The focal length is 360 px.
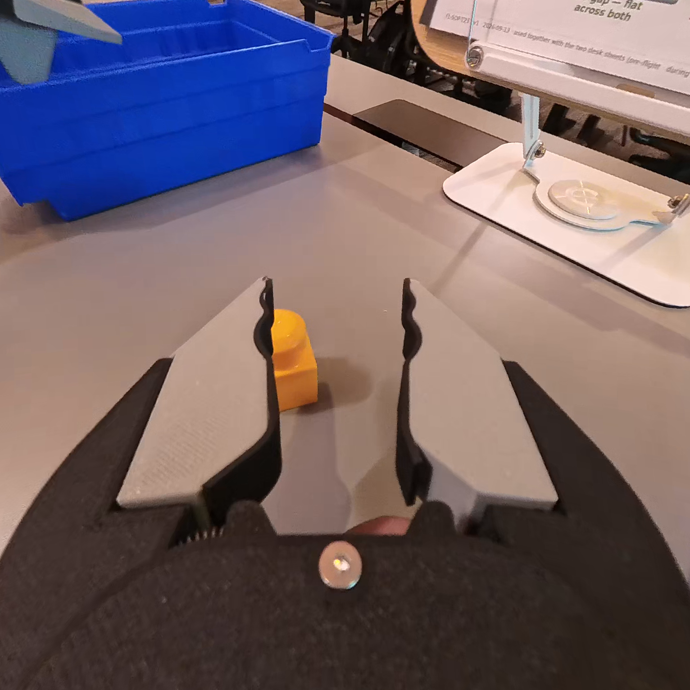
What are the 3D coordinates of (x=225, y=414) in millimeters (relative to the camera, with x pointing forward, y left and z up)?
(78, 25, -14)

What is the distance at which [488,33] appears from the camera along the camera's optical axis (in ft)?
0.737

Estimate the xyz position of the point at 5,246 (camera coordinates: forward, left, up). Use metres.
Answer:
(0.273, 0.266, 0.079)

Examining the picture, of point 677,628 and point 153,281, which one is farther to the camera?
point 153,281

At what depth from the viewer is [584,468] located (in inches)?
2.74

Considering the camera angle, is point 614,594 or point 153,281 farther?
point 153,281

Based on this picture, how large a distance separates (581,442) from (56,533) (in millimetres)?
93

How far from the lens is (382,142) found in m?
0.403

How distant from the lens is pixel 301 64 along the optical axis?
0.311 metres

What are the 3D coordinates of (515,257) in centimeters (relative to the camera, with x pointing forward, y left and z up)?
(29.6, -14.0, 7.3)

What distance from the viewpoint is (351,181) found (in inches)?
13.92

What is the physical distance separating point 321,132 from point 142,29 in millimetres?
226

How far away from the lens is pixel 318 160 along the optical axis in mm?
374

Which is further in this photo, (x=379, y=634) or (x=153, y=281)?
(x=153, y=281)

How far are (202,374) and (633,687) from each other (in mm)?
85

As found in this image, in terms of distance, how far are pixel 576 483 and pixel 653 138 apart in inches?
81.36

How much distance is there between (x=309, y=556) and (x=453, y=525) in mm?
23

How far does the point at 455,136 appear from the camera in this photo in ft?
1.390

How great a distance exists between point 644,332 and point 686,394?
0.047 metres

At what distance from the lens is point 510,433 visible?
0.076m

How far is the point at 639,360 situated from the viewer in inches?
9.49
